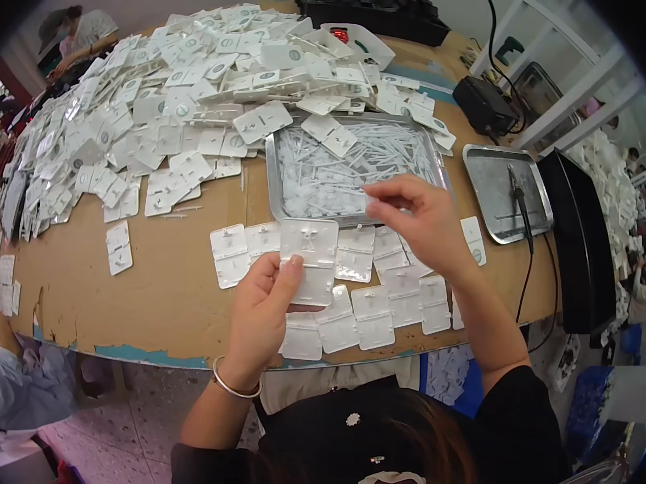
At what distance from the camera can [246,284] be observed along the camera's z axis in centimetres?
21.7

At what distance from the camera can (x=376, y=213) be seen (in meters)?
0.244

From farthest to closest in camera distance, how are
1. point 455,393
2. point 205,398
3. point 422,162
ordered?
point 455,393 → point 422,162 → point 205,398

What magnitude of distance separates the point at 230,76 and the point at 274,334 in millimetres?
437

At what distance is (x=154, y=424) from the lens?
0.836 metres

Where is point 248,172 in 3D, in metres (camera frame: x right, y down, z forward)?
(-0.117, -0.113, 0.375)

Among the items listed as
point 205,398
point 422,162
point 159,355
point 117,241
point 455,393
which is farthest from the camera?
point 455,393

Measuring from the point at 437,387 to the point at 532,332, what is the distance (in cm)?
102.3

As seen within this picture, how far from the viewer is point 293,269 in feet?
0.726

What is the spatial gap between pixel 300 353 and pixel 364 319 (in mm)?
99

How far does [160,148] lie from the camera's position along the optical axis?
0.333 m

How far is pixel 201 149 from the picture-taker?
0.353 metres

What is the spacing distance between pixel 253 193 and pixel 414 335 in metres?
0.326

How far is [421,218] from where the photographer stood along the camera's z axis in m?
0.218

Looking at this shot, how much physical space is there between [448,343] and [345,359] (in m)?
0.174

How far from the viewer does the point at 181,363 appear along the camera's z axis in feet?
0.927

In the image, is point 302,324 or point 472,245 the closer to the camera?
point 302,324

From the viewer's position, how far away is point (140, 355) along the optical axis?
0.900ft

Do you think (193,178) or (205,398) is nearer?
(205,398)

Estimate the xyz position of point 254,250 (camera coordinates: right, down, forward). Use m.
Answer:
(-0.095, 0.011, 0.334)

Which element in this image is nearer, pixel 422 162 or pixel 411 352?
pixel 411 352

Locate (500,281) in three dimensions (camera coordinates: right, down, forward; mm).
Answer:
(341, 65, 379)

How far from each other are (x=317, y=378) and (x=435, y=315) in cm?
24.7
